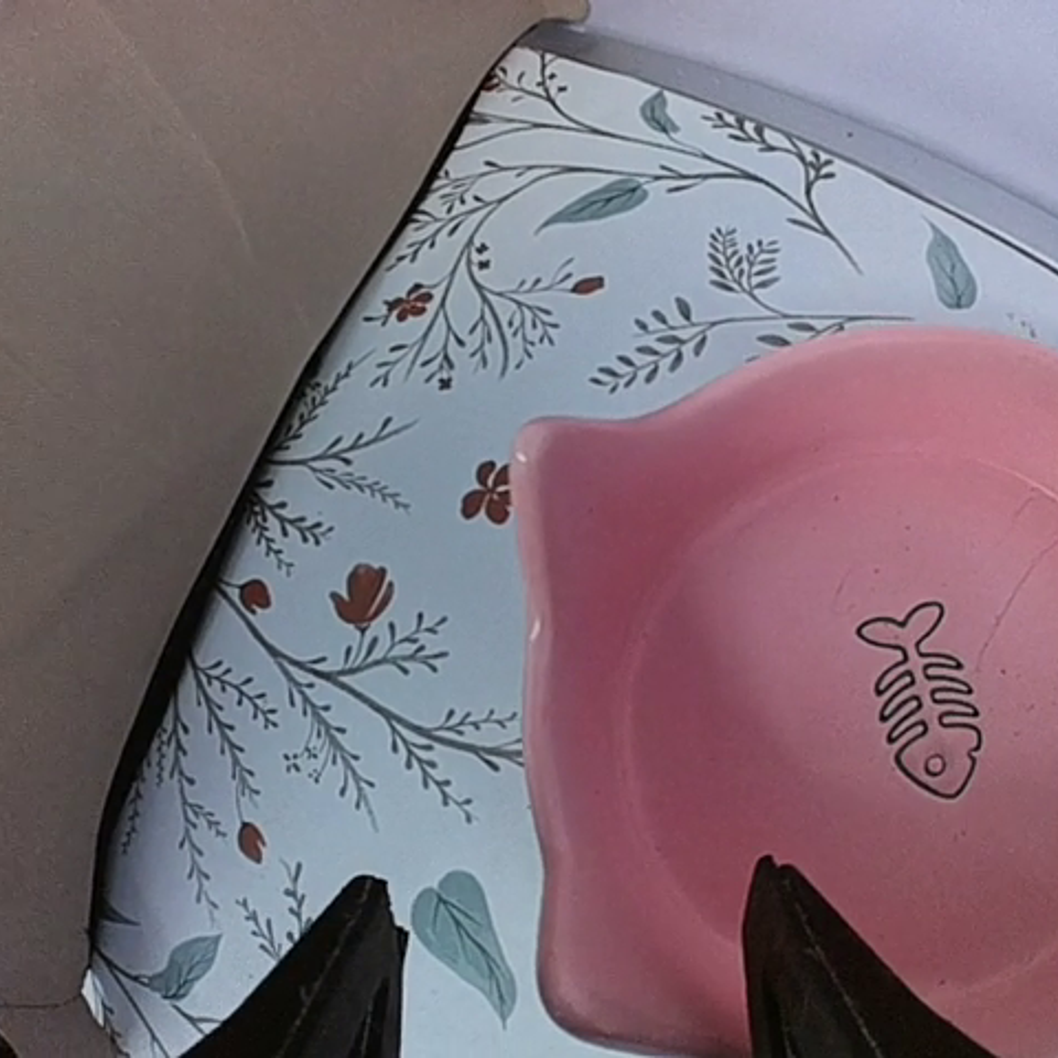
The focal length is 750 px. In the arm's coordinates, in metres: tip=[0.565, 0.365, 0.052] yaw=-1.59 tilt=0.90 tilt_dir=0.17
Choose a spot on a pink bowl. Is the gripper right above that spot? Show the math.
Pink bowl: pixel (898, 611)
Spot straight below the gripper: (571, 910)
Gap right in the image ≈ 0.054 m
Gap up in the image ≈ 0.044 m
Image right, in the arm's axes = (cos(yaw), sin(yaw)) = (cos(-1.59), sin(-1.59)) = (-0.019, -1.000)
Image up, in the arm's axes = (-sin(yaw), cos(yaw)) = (1.000, -0.019)
Move = gap right * image right + gap up * image up = 0.054 * (-0.019, -1.000) + 0.044 * (1.000, -0.019) = (0.043, -0.055) m
Goal = tip + move = (0.565, 0.365) + (0.043, -0.055) = (0.608, 0.310) m
Distance to move = sqrt(0.043^2 + (-0.055)^2) = 0.070 m
Lined up (within 0.02 m)? 0.070 >= 0.02, so no
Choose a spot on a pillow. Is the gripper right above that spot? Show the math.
Pillow: pixel (124, 203)
Spot straight below the gripper: (571, 910)
Gap right in the image ≈ -0.092 m
Gap up in the image ≈ 0.135 m
Image right, in the arm's axes = (cos(yaw), sin(yaw)) = (cos(-1.59), sin(-1.59)) = (-0.019, -1.000)
Image up, in the arm's axes = (-sin(yaw), cos(yaw)) = (1.000, -0.019)
Move = gap right * image right + gap up * image up = -0.092 * (-0.019, -1.000) + 0.135 * (1.000, -0.019) = (0.137, 0.089) m
Goal = tip + move = (0.565, 0.365) + (0.137, 0.089) = (0.702, 0.454) m
Distance to move = sqrt(0.137^2 + 0.089^2) = 0.163 m
Lined up (within 0.02 m)? 0.163 >= 0.02, so no
